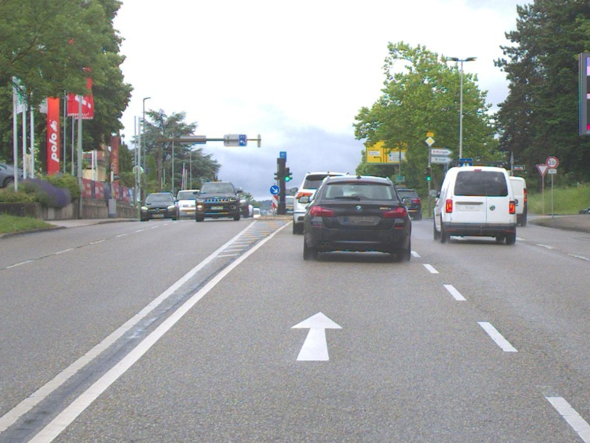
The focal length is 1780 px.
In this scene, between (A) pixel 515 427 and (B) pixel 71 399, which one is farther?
(B) pixel 71 399

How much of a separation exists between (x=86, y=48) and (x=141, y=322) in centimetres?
3605

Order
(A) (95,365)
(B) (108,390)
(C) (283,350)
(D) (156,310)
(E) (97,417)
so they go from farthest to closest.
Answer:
(D) (156,310) > (C) (283,350) > (A) (95,365) > (B) (108,390) > (E) (97,417)

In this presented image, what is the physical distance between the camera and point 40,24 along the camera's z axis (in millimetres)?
52034

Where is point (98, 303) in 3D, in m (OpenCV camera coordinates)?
(-2.21, 0.92, 20.23)

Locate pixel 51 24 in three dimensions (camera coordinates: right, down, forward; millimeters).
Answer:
(-7375, -5931, 54210)

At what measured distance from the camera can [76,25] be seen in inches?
2078

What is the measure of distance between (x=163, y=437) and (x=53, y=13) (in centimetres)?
4686

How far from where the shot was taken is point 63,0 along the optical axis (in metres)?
53.9

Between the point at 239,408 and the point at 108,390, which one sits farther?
the point at 108,390

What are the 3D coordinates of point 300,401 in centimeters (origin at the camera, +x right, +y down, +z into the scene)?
(4, 117, 1172)

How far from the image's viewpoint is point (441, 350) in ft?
49.7

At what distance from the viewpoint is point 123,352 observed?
14.8 m

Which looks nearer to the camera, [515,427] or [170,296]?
[515,427]

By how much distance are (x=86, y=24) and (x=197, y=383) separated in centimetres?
4126

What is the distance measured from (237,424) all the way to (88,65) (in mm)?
45209

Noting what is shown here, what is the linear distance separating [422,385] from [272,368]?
147 cm

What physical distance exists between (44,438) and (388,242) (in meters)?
19.5

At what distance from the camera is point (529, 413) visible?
11.4m

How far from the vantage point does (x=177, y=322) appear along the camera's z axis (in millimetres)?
17803

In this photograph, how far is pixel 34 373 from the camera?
13.4m

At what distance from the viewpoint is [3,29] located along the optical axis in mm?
52579

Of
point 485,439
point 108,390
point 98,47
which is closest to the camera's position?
point 485,439
